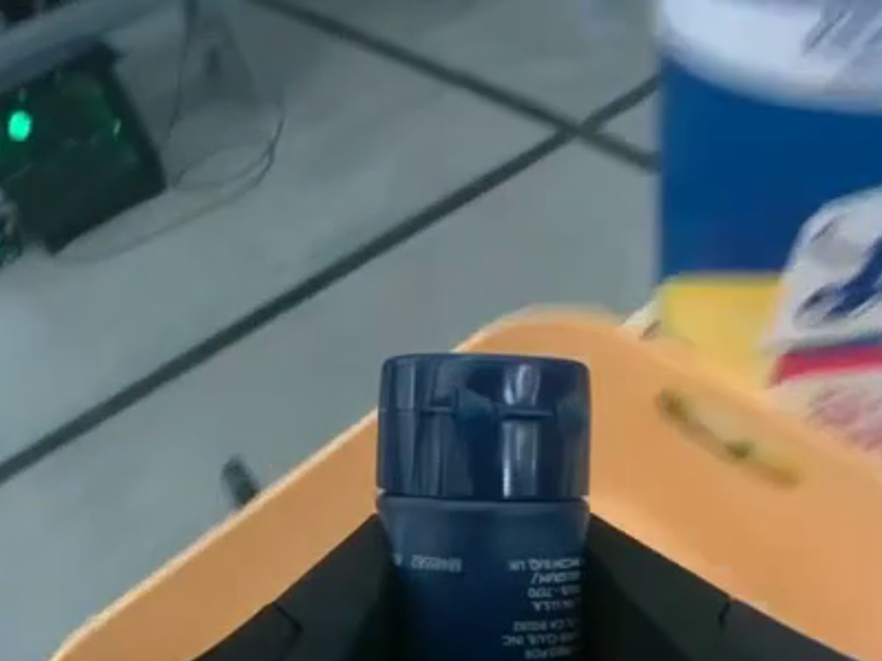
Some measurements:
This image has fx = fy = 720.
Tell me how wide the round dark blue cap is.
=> Roughly 17 mm.
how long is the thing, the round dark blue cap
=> Roughly 27 mm.
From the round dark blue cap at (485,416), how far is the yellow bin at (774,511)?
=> Roughly 152 mm.
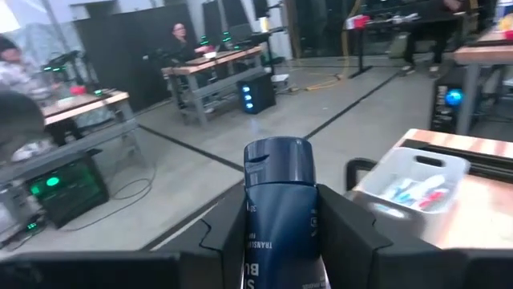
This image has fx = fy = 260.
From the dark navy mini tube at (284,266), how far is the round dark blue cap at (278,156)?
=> Roughly 36 mm.
